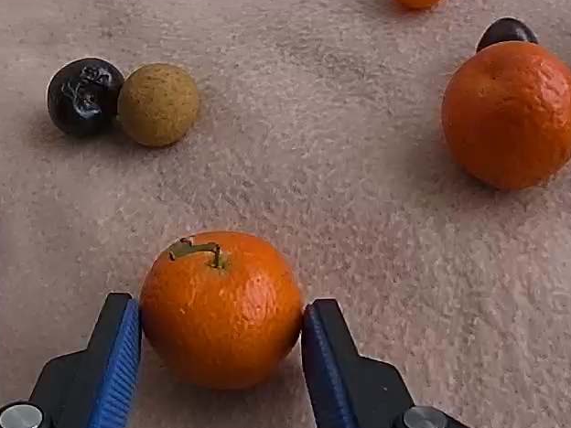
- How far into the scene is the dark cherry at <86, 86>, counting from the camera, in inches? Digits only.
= 7.1
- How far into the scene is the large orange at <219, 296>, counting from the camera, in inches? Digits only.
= 4.5
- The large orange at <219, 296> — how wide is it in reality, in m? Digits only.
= 0.035
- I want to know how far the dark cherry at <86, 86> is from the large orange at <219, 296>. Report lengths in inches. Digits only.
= 3.8
